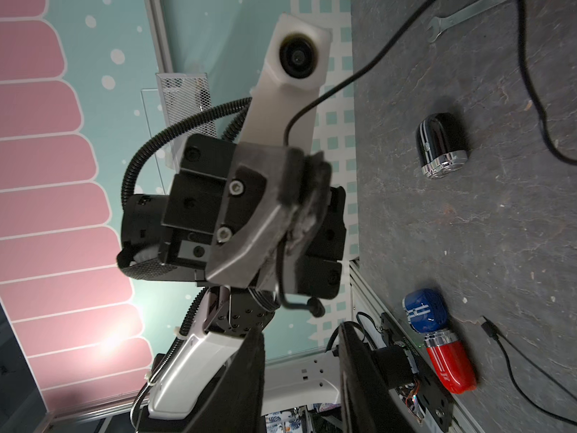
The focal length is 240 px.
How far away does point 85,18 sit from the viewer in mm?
521

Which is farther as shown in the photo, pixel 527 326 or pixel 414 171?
pixel 414 171

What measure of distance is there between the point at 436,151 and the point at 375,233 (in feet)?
0.932

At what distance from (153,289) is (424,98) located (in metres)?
0.764

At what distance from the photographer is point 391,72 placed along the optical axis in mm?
396

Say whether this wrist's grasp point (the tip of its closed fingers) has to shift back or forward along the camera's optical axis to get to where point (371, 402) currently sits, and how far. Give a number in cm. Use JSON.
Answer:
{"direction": "back", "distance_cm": 3.3}

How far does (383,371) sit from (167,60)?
0.734m

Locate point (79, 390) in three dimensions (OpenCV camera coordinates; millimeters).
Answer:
(-616, 481, 758)

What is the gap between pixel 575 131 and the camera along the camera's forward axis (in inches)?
6.90

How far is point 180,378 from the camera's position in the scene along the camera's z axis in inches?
11.68

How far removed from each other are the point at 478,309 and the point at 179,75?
1.867ft

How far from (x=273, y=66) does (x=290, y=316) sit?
741 millimetres

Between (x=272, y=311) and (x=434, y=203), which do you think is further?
(x=434, y=203)

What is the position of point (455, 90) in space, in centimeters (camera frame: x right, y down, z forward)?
(20.0, -14.1, 27.6)

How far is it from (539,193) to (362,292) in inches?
20.29

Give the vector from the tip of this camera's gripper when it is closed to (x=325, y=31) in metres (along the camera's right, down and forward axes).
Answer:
(0.018, -0.154, 0.047)

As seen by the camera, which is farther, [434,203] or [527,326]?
[434,203]

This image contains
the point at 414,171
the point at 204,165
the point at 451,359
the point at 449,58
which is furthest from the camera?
the point at 414,171

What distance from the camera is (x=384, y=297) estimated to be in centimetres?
54.5

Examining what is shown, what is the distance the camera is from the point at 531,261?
0.726ft

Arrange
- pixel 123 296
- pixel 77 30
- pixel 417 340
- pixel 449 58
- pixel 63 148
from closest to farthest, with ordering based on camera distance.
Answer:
pixel 449 58 → pixel 417 340 → pixel 77 30 → pixel 63 148 → pixel 123 296

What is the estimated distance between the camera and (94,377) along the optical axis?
0.752m

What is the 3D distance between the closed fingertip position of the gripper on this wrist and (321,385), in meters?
0.368

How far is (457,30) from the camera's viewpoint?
261mm

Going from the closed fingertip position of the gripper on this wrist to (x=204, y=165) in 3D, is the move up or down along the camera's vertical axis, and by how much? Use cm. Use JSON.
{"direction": "up", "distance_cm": 7.5}

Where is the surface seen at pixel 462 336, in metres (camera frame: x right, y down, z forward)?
(0.238, 0.152, 0.323)

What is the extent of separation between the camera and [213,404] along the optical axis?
6.6 cm
